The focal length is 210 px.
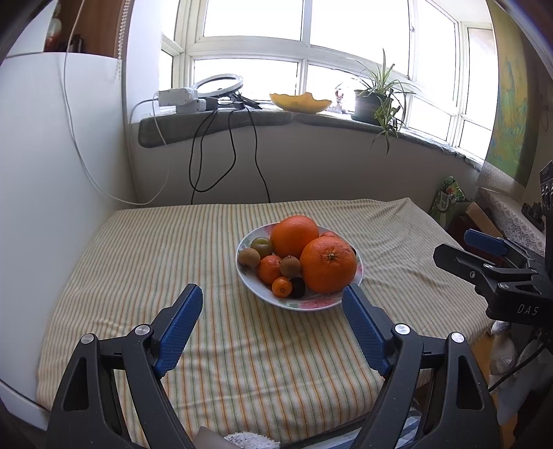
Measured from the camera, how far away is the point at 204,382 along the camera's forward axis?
166 millimetres

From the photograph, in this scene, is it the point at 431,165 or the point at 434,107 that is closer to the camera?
the point at 431,165

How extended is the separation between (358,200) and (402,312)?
12.77 inches

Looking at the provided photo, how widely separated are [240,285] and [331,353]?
149 mm

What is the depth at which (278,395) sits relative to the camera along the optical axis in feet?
0.526

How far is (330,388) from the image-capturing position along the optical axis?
16.6 centimetres

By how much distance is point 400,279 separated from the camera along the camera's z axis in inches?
11.60

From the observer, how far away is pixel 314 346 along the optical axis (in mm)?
209

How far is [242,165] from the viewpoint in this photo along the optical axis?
55.7 cm

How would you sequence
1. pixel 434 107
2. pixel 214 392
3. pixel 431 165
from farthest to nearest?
pixel 434 107 → pixel 431 165 → pixel 214 392

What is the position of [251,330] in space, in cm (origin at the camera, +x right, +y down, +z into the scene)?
(-2.4, 11.6, 22.5)

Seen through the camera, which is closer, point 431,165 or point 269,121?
point 269,121

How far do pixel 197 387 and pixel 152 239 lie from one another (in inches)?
10.77

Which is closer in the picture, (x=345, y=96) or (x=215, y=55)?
(x=215, y=55)

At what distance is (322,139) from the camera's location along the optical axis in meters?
0.556

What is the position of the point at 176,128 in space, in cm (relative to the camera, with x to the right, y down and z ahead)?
(-25.0, -26.5, 47.1)

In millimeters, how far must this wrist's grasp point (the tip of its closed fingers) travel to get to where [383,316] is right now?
71

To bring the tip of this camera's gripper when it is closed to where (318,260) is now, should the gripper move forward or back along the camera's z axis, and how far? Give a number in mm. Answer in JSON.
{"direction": "forward", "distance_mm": 110}

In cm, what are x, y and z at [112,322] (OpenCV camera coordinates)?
(-20.8, 12.0, 19.9)

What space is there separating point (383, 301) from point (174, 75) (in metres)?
1.350

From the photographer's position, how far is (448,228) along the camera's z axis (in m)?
0.728

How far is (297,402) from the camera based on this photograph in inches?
6.05

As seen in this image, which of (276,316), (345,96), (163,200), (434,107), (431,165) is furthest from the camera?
(434,107)

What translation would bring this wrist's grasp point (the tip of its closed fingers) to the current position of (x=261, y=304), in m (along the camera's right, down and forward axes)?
(-0.013, 0.059, 0.126)

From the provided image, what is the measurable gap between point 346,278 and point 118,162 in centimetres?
57.9

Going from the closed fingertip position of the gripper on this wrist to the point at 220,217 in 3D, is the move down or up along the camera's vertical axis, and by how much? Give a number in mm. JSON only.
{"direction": "up", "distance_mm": 58}

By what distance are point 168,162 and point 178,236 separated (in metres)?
0.271
